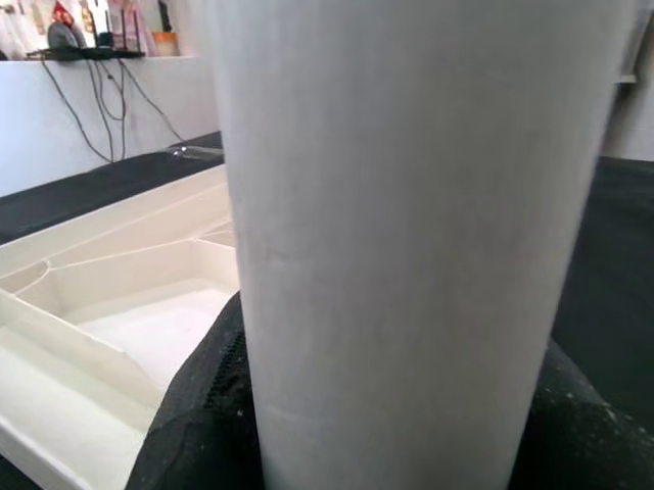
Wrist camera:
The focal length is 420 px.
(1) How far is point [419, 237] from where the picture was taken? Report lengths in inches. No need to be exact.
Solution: The camera is 2 in from point [419, 237].
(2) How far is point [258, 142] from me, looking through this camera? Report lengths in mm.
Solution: About 46 mm.
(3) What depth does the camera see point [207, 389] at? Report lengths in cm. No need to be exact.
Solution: It's roughly 6 cm from the lens.
